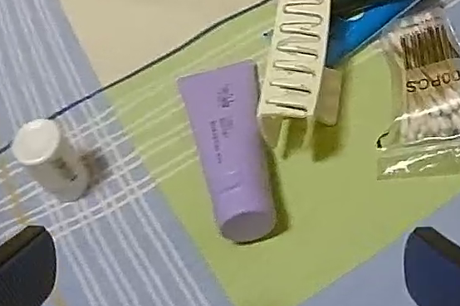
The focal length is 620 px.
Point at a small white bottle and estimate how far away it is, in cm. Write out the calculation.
Location: (42, 148)
Edge pixels: (32, 177), (71, 144)
Span in pixels = √((71 − 32)² + (177 − 144)²) = 51 px
True span ≈ 2.6 cm
Distance from the camera = focal length × true span / span in pixels = 620 × 2.6 / 51 = 31.6 cm
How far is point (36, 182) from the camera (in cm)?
33.4
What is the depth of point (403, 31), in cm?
32.6
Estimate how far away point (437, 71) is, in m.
0.301
